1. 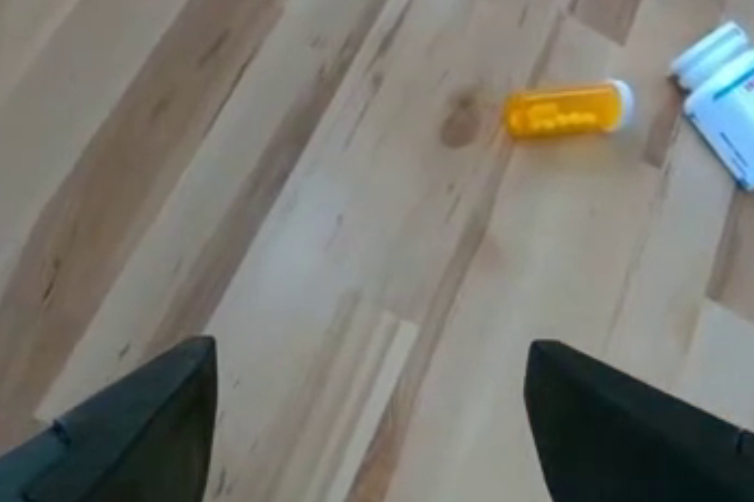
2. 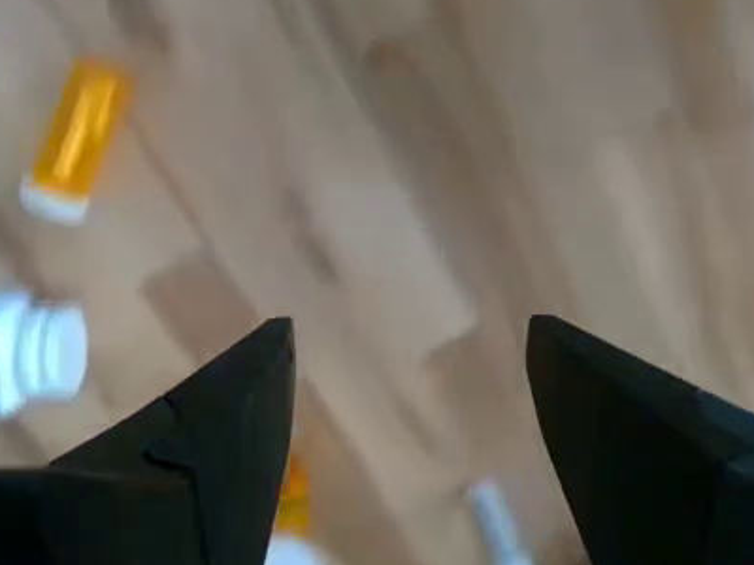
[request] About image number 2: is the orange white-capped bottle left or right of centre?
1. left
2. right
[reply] 1
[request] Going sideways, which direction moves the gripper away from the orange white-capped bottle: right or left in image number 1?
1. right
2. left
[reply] 2
